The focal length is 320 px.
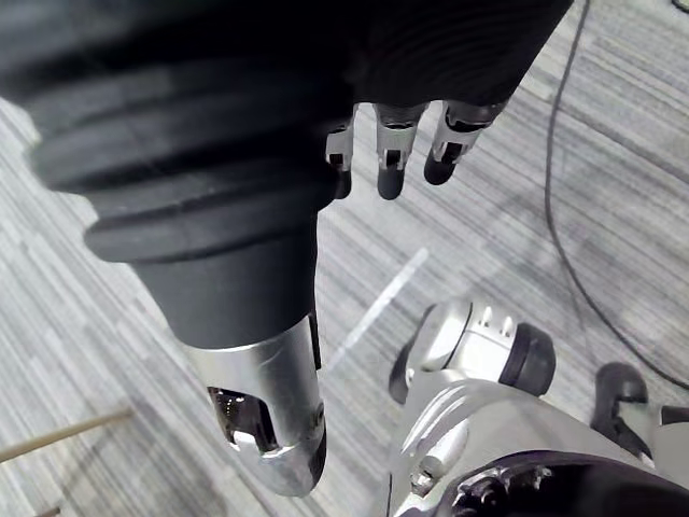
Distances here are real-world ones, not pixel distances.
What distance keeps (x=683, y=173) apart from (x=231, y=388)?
735mm

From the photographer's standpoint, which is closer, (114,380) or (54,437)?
(54,437)

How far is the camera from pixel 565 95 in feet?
1.85

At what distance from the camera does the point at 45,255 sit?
0.97 metres

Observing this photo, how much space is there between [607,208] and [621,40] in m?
0.29

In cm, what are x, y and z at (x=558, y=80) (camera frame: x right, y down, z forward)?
(40.3, -34.1, 58.5)

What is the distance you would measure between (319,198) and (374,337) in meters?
0.63

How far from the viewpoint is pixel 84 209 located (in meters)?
0.93

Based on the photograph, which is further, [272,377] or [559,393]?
[559,393]

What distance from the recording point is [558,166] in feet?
1.83

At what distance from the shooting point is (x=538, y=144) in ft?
1.93

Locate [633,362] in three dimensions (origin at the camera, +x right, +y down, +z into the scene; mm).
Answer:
(466, 144, 503)

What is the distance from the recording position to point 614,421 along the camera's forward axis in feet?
1.67

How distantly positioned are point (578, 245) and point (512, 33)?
23.42 inches

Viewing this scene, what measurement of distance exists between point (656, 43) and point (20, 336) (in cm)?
164.9

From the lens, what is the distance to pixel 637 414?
481 millimetres

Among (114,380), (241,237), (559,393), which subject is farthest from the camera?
(114,380)

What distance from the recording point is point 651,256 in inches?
19.74

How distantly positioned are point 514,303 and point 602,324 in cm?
13.2

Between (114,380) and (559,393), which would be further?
(114,380)

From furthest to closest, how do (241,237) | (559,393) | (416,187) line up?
(416,187)
(559,393)
(241,237)

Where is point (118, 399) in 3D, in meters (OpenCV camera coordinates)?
(-0.552, 0.332, 0.839)

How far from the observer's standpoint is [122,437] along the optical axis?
0.83 metres
